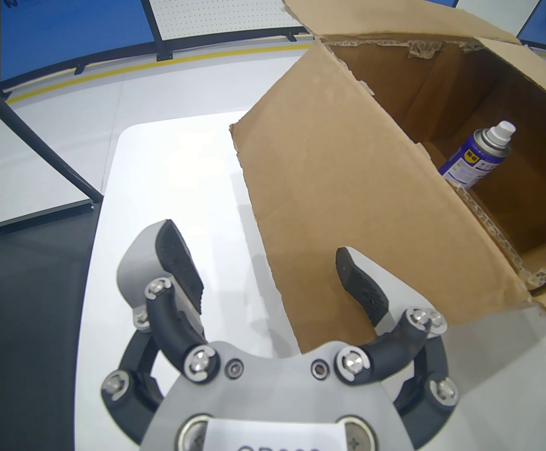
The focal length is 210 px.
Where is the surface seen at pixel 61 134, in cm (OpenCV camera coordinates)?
(-137.7, -58.1, 119.5)

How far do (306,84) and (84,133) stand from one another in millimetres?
1674

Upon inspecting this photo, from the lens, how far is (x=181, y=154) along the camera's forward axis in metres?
0.319

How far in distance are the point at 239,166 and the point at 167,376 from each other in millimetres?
269

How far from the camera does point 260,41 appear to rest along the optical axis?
1789 millimetres

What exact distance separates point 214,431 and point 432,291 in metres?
0.111

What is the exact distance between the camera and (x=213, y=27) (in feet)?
5.352

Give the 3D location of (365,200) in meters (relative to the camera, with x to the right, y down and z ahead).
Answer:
(0.056, -0.016, 0.130)

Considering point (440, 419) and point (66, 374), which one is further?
point (66, 374)

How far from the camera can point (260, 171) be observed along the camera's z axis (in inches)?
8.00

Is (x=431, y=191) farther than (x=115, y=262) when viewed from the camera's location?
No

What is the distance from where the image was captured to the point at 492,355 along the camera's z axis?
19.4 centimetres

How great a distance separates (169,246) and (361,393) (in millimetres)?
94

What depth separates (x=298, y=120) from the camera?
17.6cm

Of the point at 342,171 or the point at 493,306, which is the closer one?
the point at 493,306

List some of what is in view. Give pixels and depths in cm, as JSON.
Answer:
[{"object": "white-capped blue spray can", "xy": [478, 155], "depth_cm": 20.7}]

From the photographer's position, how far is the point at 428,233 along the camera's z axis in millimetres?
104

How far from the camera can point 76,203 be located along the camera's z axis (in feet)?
1.632
